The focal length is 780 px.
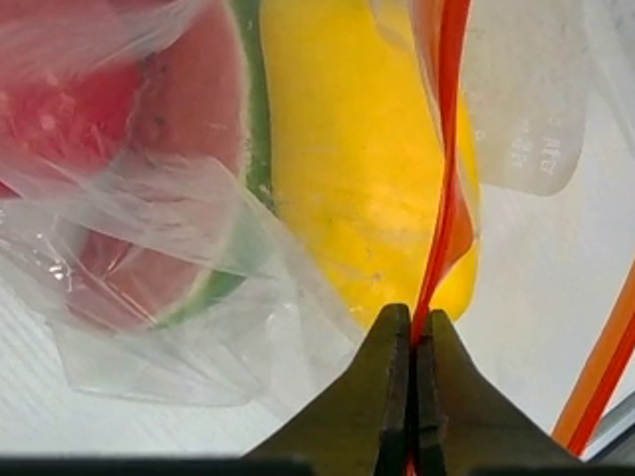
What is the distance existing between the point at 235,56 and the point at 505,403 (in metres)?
0.194

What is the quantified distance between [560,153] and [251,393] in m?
0.181

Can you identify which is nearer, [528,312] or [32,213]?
[32,213]

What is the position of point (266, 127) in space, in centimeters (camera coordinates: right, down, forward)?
(-1.6, -3.6, 25.8)

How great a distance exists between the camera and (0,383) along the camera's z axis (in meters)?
0.332

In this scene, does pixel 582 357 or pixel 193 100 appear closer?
pixel 193 100

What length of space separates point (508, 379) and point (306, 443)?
321mm

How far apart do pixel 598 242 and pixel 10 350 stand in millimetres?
271

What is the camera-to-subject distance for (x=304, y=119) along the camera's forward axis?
0.244 metres

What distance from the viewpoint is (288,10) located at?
0.245 m

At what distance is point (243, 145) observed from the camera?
0.263 m

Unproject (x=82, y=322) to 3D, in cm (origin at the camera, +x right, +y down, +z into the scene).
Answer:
(-9.1, 3.3, 32.0)

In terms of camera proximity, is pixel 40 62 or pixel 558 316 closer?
pixel 40 62

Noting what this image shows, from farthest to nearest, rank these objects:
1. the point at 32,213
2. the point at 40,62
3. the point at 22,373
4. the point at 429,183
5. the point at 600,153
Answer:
the point at 600,153 > the point at 22,373 > the point at 32,213 > the point at 40,62 > the point at 429,183

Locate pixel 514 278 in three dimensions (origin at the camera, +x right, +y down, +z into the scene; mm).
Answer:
(97, 20, 371)

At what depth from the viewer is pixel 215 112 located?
0.875 ft

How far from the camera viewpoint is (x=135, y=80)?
0.277 m

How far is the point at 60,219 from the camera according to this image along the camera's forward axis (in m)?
0.297

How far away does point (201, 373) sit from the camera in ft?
1.134

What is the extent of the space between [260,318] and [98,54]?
0.129 meters

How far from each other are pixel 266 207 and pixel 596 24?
0.187m

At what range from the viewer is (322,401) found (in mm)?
98

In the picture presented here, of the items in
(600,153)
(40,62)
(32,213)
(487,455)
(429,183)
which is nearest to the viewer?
(487,455)
